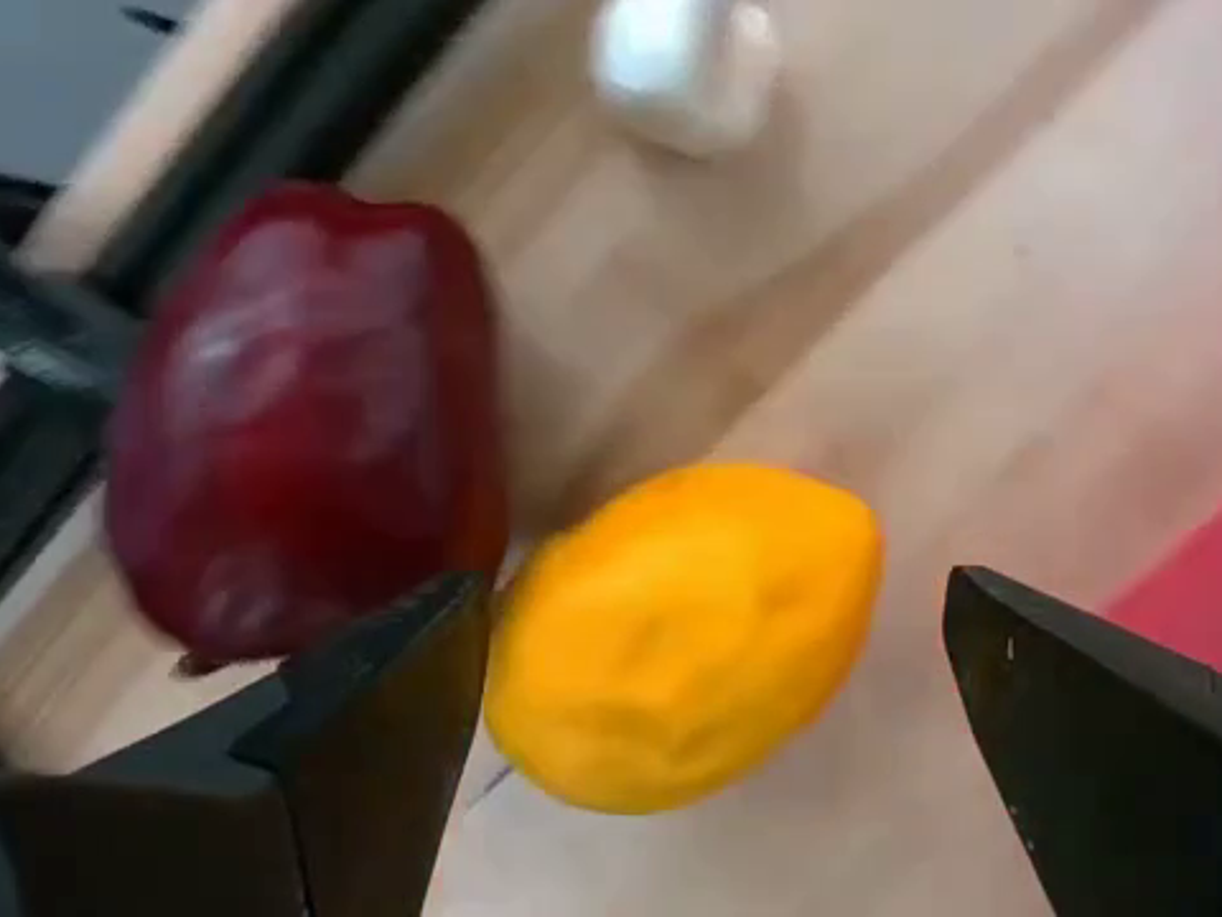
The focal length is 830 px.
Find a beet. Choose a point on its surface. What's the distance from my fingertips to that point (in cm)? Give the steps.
Where the fingertips would meet: at (728, 610), depth: about 11.0 cm
Beet: at (309, 419), depth: about 12.3 cm
Ahead = object depth - fingertip depth = 12.3 - 11.0 = 1.3 cm
Right of the fingertips: about -6.1 cm
Down from the fingertips: about -2.6 cm
Total distance = sqrt(ahead^2 + right^2 + down^2) = sqrt(1.3^2 + (-6.1)^2 + (-2.6)^2) = 6.8 cm
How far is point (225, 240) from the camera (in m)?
0.13
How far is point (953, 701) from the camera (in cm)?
17.2
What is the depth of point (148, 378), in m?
0.12
